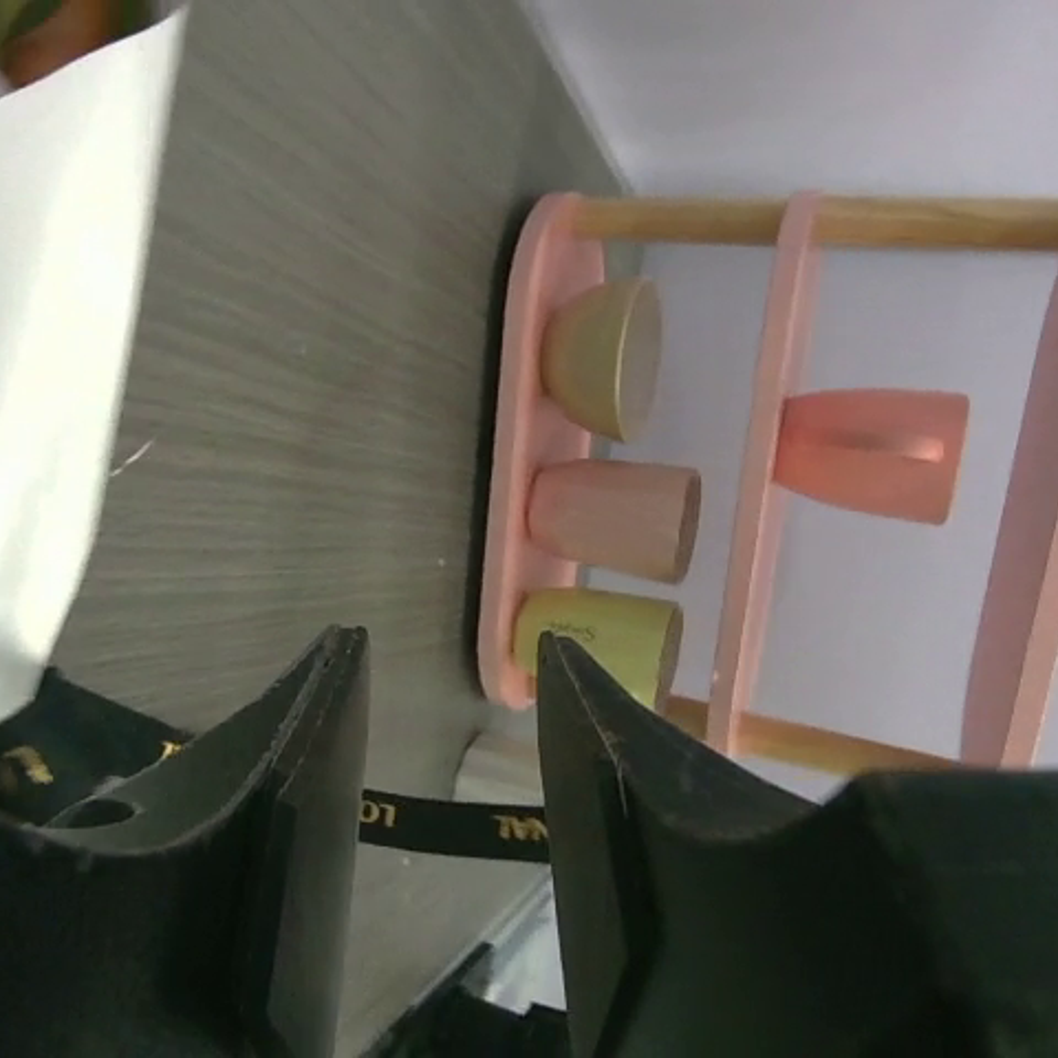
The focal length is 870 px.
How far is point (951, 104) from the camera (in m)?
0.653
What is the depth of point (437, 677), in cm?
60.0
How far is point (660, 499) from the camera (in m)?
0.573
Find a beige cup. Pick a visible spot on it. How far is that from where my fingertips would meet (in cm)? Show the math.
Where the fingertips would meet: at (449, 640), depth ≈ 14.9 cm
Beige cup: at (602, 351), depth ≈ 56.1 cm
Ahead = object depth − fingertip depth = 56.1 − 14.9 = 41.2 cm
Right of the fingertips ≈ 9.0 cm
Down from the fingertips ≈ -13.6 cm
Total distance = √(ahead² + right² + down²) = √(41.2² + 9.0² + (-13.6)²) = 44.3 cm
